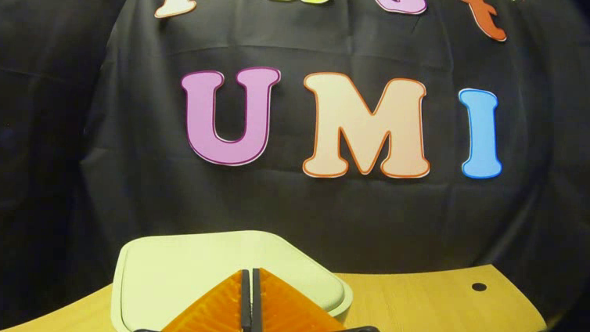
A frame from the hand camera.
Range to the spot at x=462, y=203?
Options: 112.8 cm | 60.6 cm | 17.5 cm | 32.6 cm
60.6 cm

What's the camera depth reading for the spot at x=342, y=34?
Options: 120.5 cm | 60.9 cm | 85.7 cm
60.9 cm

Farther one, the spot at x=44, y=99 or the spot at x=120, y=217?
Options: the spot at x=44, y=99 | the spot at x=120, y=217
the spot at x=120, y=217

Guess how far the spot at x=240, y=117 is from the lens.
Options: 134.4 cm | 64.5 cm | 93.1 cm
64.5 cm

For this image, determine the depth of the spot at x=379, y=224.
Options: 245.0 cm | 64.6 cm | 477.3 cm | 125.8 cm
64.6 cm

